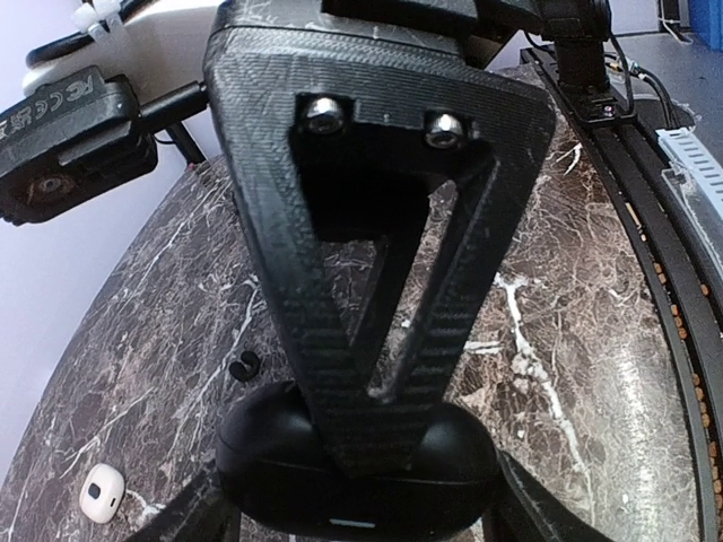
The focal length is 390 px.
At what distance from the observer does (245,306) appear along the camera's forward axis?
14.24 inches

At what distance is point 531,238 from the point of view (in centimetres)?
27.9

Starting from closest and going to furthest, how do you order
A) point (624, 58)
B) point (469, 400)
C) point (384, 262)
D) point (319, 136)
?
1. point (319, 136)
2. point (384, 262)
3. point (469, 400)
4. point (624, 58)

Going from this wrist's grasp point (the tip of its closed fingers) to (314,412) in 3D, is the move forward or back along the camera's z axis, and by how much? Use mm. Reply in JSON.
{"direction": "back", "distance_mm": 28}

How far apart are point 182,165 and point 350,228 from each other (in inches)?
32.01

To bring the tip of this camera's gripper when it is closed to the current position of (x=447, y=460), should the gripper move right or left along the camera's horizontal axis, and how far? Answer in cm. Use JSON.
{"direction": "right", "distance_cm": 1.7}

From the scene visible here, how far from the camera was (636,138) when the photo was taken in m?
0.30

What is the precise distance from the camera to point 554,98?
40.5cm

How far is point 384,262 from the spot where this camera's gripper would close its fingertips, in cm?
6.6

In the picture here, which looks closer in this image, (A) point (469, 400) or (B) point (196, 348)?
(A) point (469, 400)

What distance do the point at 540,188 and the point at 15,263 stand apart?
698 mm

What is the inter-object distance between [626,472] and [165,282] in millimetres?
506

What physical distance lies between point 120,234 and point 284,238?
71.5cm

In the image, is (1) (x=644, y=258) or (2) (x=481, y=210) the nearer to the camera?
(2) (x=481, y=210)

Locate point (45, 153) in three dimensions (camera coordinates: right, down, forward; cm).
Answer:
(-7.5, -2.9, 7.1)

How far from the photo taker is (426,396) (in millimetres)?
68

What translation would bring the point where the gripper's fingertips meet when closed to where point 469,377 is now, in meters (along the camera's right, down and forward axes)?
(0.070, 0.011, 0.134)

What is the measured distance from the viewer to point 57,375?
436 mm

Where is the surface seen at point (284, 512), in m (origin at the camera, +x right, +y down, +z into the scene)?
(-0.015, 0.054, 0.075)

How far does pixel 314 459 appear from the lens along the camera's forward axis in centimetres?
7.2

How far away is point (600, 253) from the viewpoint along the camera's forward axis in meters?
0.24

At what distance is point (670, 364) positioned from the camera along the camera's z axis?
16.9 centimetres

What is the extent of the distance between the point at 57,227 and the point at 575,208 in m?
0.71

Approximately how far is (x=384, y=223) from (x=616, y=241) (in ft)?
0.72

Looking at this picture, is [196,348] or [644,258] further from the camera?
[196,348]

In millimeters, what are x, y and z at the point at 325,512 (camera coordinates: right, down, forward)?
(-6, 53, 74)

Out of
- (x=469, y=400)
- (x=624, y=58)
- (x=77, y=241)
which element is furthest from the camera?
(x=77, y=241)
